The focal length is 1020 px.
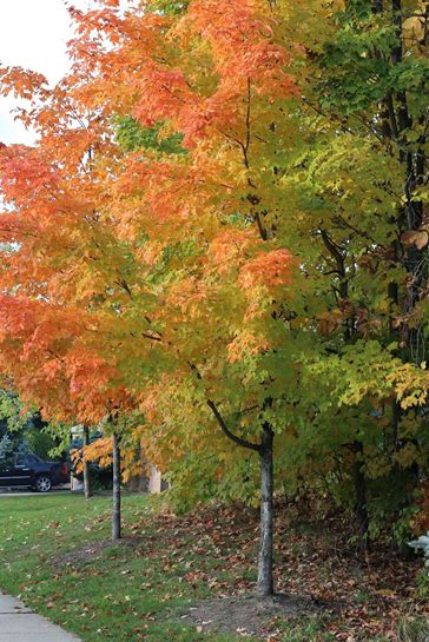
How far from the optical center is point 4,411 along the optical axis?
83.3 feet

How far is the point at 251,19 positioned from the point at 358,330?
393cm

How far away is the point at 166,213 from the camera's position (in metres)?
9.50

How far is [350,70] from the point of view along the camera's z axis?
33.0ft

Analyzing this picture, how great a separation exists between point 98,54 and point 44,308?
3.49 metres

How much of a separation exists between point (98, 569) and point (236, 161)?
640 cm

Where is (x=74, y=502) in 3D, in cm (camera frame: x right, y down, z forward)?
(-341, 443, 2525)

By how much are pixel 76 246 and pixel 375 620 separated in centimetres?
469

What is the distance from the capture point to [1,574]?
46.6 ft

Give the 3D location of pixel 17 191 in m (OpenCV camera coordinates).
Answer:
(-2.03, -1.33, 10.50)

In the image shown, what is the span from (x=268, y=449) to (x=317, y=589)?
5.91 ft

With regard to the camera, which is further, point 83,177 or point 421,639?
point 83,177

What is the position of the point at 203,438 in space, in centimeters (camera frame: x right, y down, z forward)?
(-12, 128, 1121)

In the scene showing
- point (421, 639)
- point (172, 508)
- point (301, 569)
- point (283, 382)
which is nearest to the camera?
point (421, 639)

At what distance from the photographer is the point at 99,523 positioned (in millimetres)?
18257

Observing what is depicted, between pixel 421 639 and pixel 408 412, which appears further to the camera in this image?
pixel 408 412

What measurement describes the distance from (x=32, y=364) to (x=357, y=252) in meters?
3.75

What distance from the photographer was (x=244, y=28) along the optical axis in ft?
29.3

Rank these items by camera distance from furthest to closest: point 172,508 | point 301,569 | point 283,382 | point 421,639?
1. point 172,508
2. point 301,569
3. point 283,382
4. point 421,639

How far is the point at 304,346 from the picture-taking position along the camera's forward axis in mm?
9984

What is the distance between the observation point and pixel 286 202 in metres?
9.75

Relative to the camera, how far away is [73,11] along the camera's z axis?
40.7 feet

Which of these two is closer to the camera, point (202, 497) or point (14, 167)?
point (14, 167)
